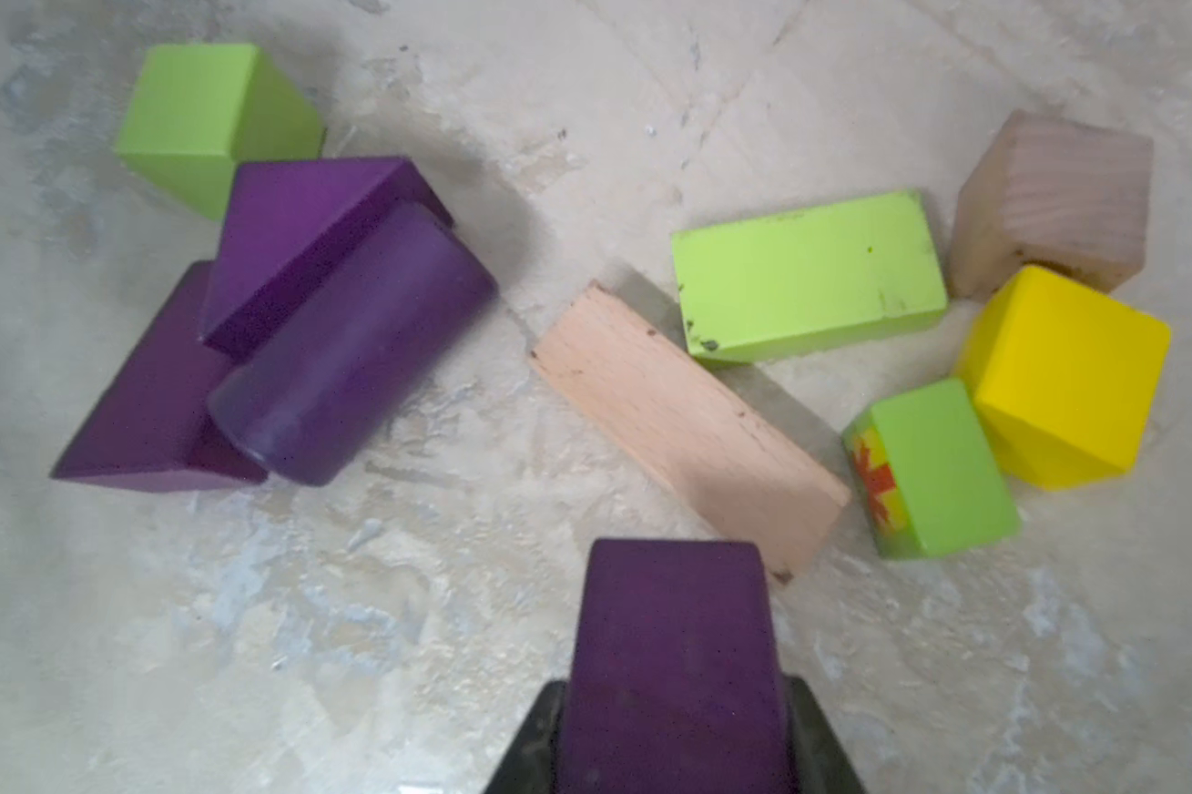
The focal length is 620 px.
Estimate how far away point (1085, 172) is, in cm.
12.9
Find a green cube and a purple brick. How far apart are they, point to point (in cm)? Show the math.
Green cube: pixel (213, 121), depth: about 14.5 cm
Purple brick: pixel (673, 639), depth: about 9.0 cm
Gap across the image: about 14.3 cm
Depth gap = 14.5 - 9.0 = 5.5 cm
Total distance = sqrt(gap across the image^2 + depth gap^2) = sqrt(14.3^2 + 5.5^2) = 15.3 cm
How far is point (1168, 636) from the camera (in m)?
0.132
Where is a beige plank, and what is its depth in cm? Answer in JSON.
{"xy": [688, 433], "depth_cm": 13.5}
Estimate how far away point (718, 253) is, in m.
0.145
